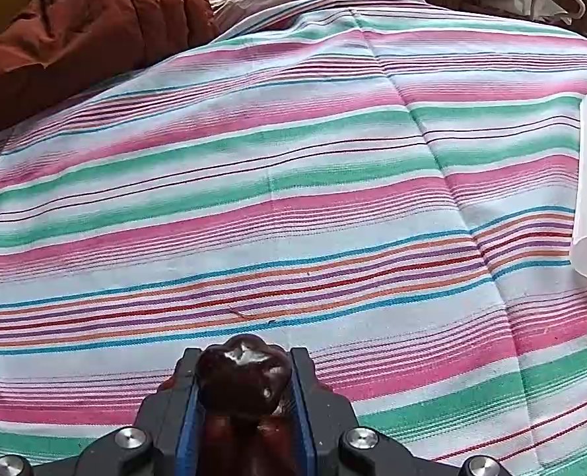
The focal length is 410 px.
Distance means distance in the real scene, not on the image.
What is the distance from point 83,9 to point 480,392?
1.437ft

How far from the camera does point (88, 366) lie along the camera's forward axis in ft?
0.55

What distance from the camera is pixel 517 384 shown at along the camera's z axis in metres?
0.14

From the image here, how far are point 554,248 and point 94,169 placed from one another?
0.29 metres

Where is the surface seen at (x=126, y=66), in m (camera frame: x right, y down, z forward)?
(-0.151, -0.163, 0.331)

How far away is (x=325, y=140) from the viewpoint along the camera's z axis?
24.4cm

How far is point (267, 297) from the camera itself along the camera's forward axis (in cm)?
18.4

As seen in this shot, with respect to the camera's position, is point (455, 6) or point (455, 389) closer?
point (455, 389)

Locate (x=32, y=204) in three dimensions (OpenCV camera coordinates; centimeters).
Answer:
(-18.1, -2.5, 24.0)

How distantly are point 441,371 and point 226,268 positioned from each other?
4.35 inches

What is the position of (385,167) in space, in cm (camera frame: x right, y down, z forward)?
(5.4, -4.1, 22.8)

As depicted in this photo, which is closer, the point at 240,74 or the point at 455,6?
the point at 240,74

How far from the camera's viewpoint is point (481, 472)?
0.07 metres

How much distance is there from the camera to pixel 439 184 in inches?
8.49

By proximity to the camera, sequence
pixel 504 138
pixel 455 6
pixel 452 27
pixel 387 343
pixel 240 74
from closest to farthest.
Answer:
1. pixel 387 343
2. pixel 504 138
3. pixel 240 74
4. pixel 452 27
5. pixel 455 6

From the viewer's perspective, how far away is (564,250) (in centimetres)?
18.1

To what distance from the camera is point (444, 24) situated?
1.105ft

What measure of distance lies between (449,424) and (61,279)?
8.14 inches

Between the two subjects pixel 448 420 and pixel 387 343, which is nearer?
pixel 448 420

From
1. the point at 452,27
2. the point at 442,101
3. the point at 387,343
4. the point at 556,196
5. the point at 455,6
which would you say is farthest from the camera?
the point at 455,6

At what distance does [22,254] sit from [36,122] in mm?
156

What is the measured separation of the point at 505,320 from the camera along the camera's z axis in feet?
0.53

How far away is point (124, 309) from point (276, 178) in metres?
0.11
